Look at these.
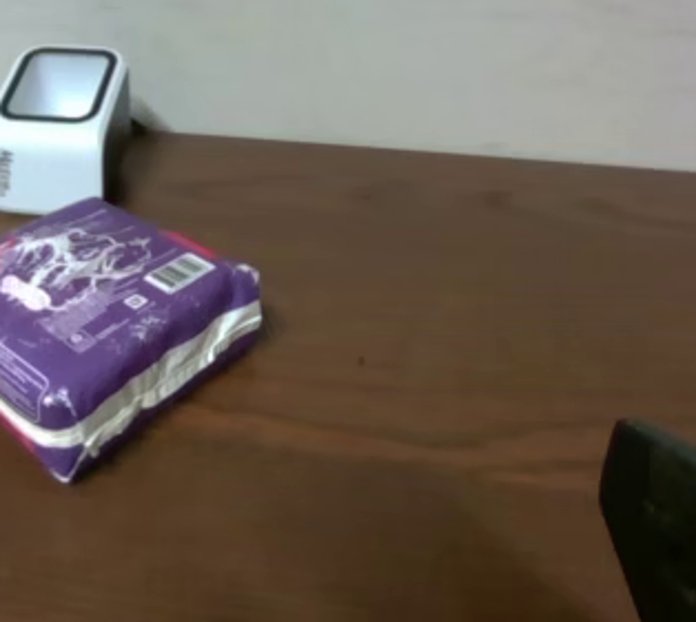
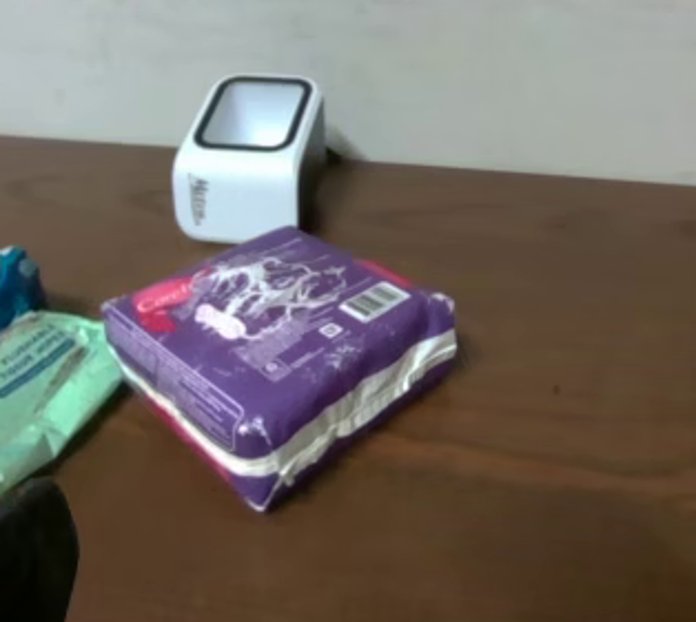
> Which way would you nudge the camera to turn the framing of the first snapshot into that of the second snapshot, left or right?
left
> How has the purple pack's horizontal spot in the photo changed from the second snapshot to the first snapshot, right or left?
left
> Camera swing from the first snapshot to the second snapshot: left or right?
left
